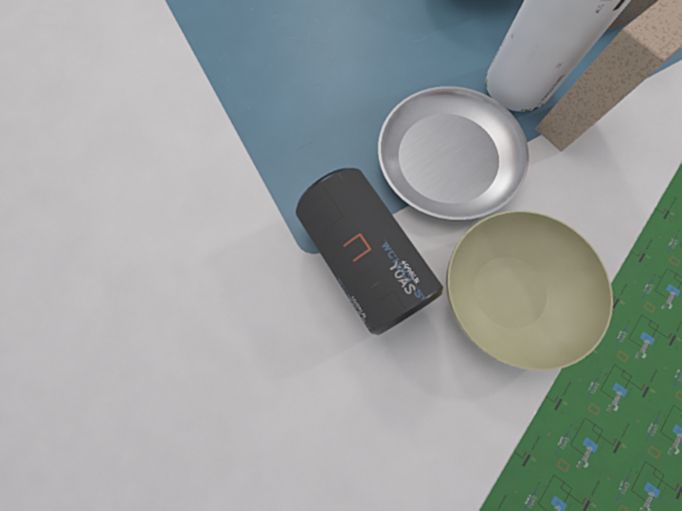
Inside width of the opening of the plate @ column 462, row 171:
0.134 m
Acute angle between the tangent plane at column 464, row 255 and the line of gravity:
54 degrees
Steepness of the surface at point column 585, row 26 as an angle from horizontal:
90 degrees
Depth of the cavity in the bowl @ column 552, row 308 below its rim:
0.032 m
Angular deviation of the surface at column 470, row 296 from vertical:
67 degrees
